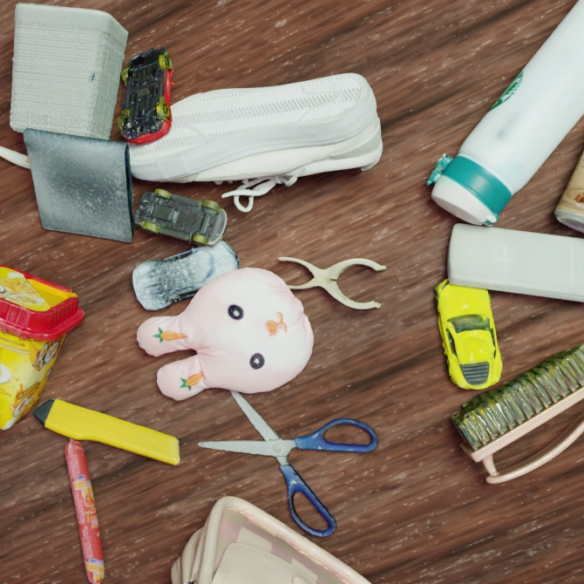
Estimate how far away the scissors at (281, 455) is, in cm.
75.9
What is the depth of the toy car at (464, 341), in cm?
72.3
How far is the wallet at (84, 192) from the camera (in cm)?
75.2
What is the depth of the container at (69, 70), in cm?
75.7
